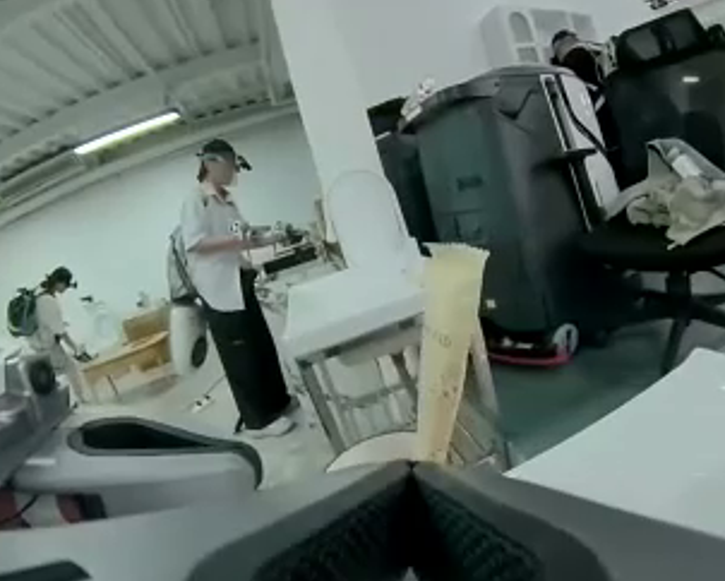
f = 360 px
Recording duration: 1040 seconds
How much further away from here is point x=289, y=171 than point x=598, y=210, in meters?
3.05
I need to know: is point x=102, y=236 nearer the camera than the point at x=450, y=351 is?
No.
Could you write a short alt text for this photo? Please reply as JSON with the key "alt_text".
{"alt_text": "Tilted wide-angle view of a white-walled workspace with people wearing caps, tables, large dark bins and an office chair"}
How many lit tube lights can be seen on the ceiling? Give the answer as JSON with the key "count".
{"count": 1}
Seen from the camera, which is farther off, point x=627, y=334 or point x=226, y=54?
point x=226, y=54
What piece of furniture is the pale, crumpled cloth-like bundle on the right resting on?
A black office chair
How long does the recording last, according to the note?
The recording lasts 1040 seconds.
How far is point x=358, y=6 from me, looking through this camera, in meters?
2.00
